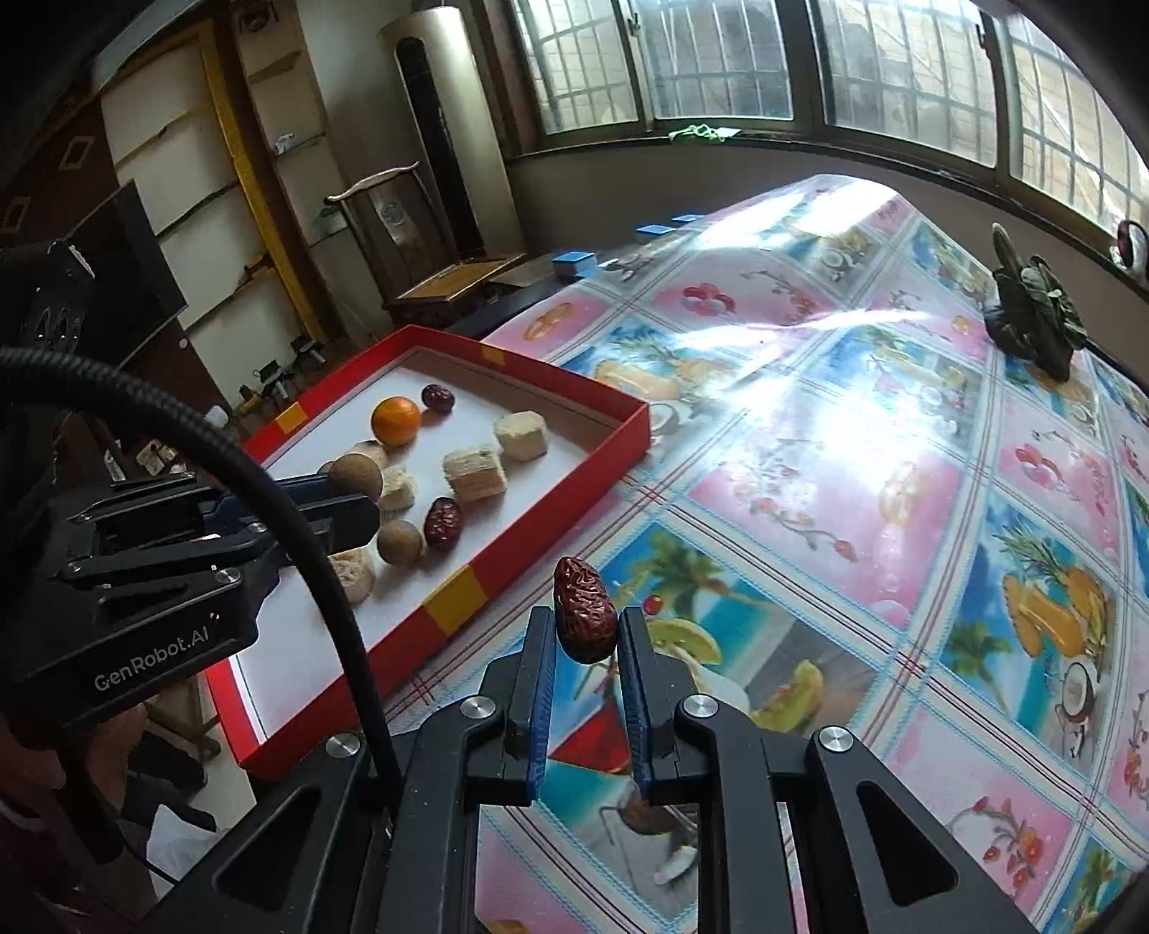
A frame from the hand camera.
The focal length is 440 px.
How far should the jaws open to grab the wrinkled red date at column 588, row 623 (centimetres)?
1.6 cm
Let me check the distance from the brown round fruit at column 352, row 475 to the wrinkled red date at column 588, row 623.
Options: 10.2 cm | 16.7 cm
10.2 cm
